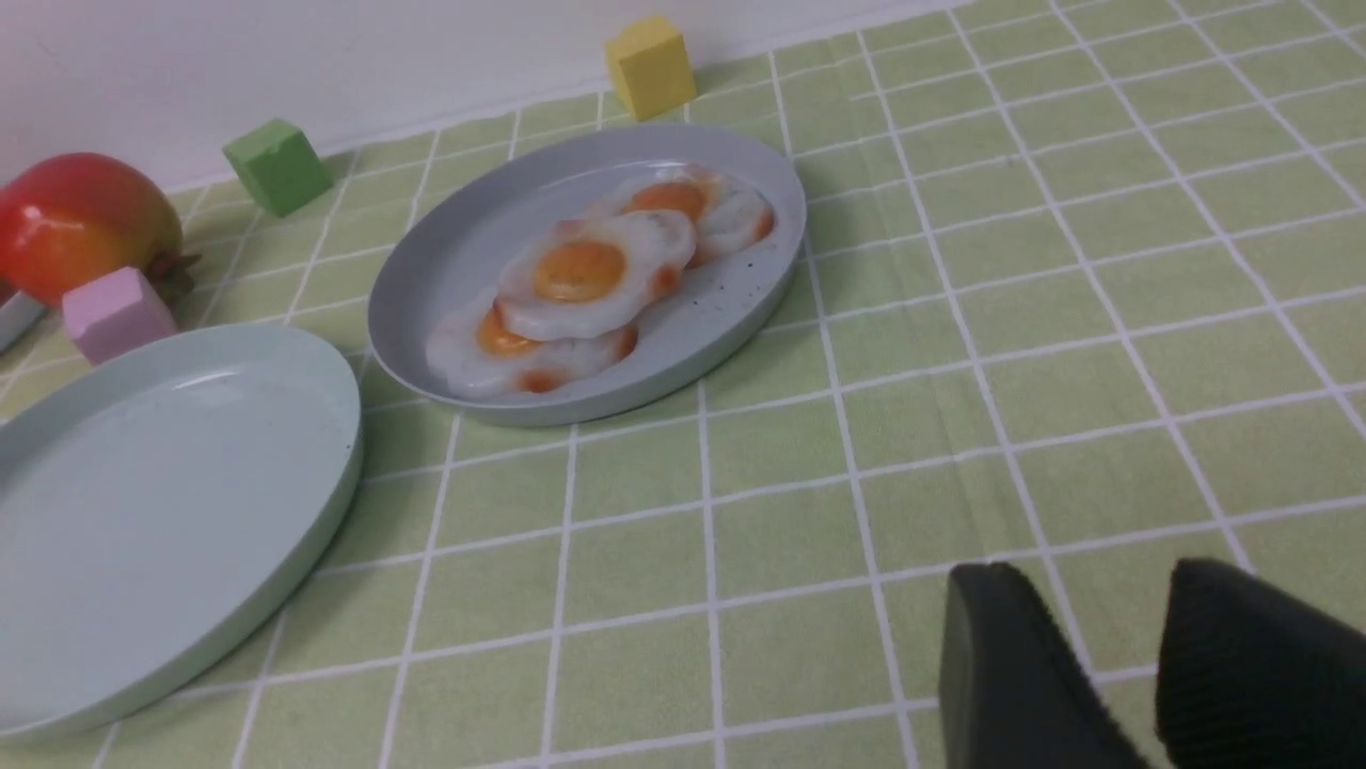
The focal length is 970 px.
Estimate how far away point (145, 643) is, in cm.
32.2
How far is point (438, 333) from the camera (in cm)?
39.9
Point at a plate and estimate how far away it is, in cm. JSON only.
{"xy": [443, 265], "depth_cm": 44.0}
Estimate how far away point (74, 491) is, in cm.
38.9
